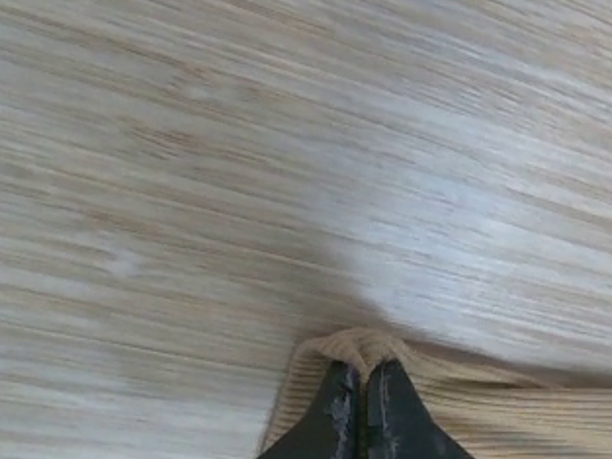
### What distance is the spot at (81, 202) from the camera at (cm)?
~13.2cm

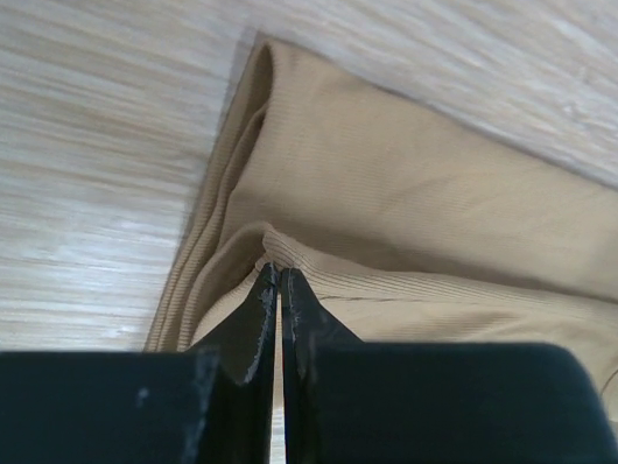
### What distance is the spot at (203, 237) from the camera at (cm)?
~17.7cm

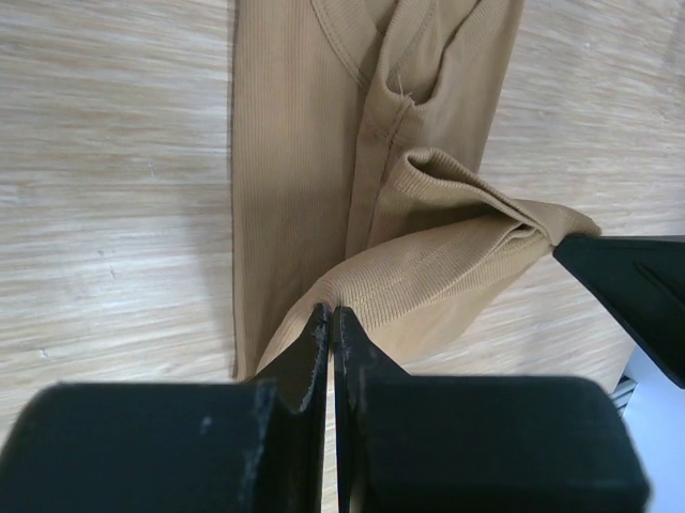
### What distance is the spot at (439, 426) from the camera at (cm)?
~3.2cm

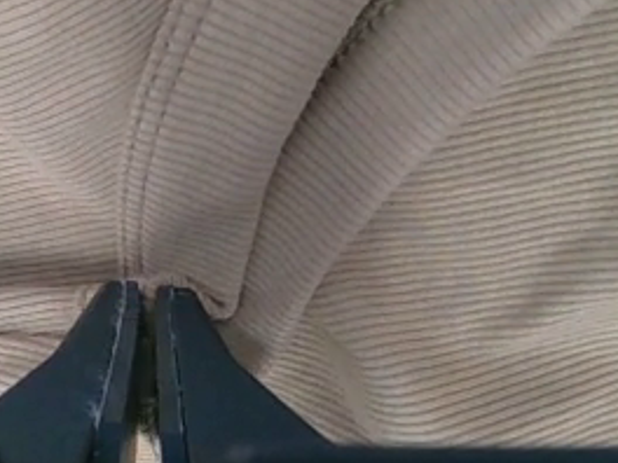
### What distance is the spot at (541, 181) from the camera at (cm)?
~14.4cm

